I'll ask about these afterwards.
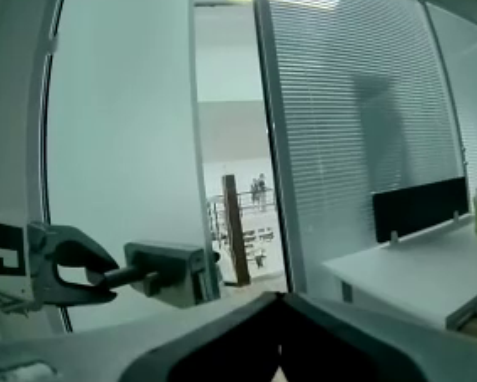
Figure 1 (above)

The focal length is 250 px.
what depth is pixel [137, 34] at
0.897 m

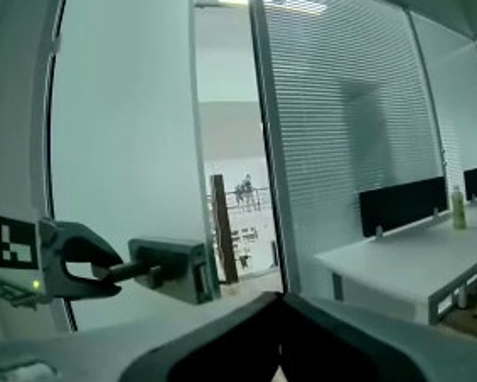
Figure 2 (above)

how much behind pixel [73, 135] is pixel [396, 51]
0.407 m

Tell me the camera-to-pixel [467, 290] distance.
1.387 m

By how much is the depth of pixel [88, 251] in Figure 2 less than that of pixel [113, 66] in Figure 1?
0.543 m

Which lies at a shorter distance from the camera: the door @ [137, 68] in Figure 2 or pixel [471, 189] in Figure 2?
the door @ [137, 68] in Figure 2

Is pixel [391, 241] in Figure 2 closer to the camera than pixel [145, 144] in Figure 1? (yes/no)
no

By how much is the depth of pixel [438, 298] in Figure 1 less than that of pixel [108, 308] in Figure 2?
0.411 m

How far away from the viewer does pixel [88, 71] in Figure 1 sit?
0.868 m

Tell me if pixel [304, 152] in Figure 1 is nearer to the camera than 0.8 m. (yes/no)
no

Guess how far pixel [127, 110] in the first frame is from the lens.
0.901 m

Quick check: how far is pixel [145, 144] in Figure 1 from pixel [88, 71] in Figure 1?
0.372 m

